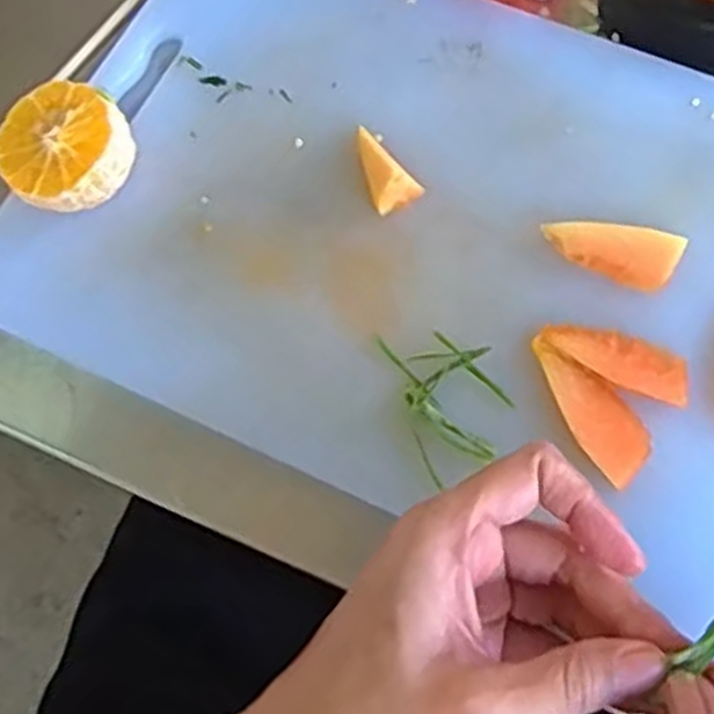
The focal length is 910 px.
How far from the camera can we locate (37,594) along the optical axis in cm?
127.6

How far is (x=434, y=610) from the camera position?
0.868 feet

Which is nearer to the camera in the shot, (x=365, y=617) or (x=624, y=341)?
(x=365, y=617)

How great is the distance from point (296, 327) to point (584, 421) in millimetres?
123

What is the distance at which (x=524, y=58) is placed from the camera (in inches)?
15.66

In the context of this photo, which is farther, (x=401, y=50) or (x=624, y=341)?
(x=401, y=50)

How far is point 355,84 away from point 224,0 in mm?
84

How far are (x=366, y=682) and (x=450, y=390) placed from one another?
0.416 feet

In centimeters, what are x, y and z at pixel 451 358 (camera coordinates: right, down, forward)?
(3.8, 0.0, 35.9)

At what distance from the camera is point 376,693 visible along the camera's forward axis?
10.15 inches

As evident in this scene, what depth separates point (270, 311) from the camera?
0.383m

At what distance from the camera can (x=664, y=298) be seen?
35.1cm

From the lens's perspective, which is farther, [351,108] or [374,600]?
[351,108]

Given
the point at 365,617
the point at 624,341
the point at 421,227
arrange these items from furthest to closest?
the point at 421,227 > the point at 624,341 > the point at 365,617

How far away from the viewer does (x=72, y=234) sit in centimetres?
41.5

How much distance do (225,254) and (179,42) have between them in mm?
120

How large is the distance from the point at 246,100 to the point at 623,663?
0.950 ft

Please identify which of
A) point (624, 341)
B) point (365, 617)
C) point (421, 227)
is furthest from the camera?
point (421, 227)

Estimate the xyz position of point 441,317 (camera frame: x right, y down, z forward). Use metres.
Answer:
(0.034, -0.017, 0.367)

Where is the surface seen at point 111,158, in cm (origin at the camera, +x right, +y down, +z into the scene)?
(-9.9, -8.3, 39.0)

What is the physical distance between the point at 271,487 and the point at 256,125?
1.007ft

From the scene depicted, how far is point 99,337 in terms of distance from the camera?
39.5cm

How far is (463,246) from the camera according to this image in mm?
378
